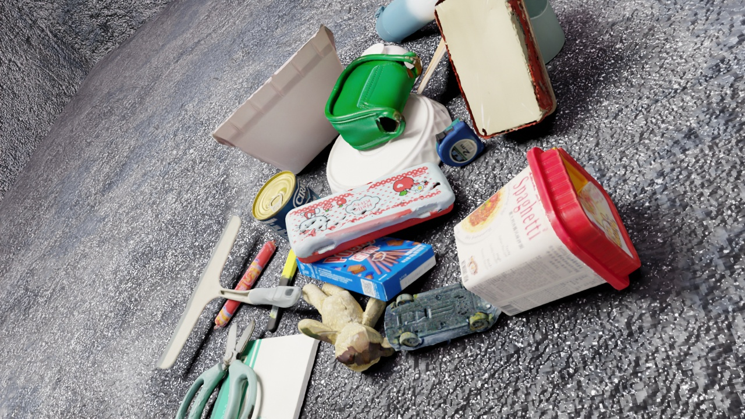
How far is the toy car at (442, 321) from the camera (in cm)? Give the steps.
Opposite edges: (386, 337), (498, 309)
Real span parallel to the image plane ~ 11.6 cm
Span in pixels = sqrt((498 - 386)**2 + (337 - 309)**2) = 115 px
Focal length ~ 530 px
Distance = focal length * real span / span in pixels = 530 * 11.6 / 115 = 53.5 cm
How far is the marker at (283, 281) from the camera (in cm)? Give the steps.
Opposite edges: (293, 253), (268, 331)
Real span parallel to the image plane ~ 11.2 cm
Span in pixels = sqrt((293 - 268)**2 + (331 - 253)**2) = 82 px
Distance = focal length * real span / span in pixels = 530 * 11.2 / 82 = 72.4 cm
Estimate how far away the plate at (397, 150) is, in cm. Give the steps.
Opposite edges: (328, 156), (452, 121)
Real span parallel to the image plane ~ 18.2 cm
Span in pixels = sqrt((452 - 328)**2 + (156 - 121)**2) = 129 px
Distance = focal length * real span / span in pixels = 530 * 18.2 / 129 = 74.8 cm
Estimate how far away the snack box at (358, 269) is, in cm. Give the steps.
Opposite edges: (307, 276), (430, 245)
Real span parallel to the image plane ~ 14.9 cm
Span in pixels = sqrt((430 - 307)**2 + (276 - 245)**2) = 127 px
Distance = focal length * real span / span in pixels = 530 * 14.9 / 127 = 62.2 cm
